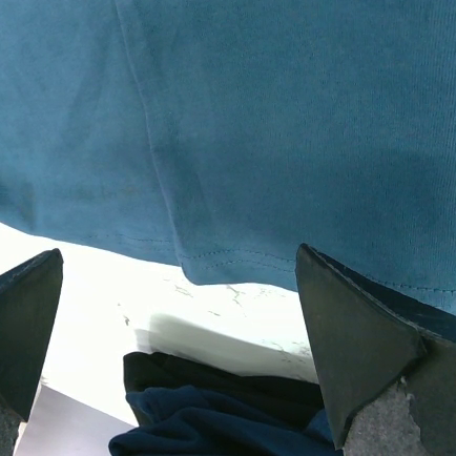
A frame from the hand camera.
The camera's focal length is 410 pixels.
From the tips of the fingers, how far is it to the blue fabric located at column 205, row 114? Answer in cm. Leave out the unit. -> 5.6
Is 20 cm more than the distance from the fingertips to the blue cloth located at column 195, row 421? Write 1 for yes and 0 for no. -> 1
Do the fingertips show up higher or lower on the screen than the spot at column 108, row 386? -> higher
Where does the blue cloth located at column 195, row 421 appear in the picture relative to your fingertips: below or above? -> below
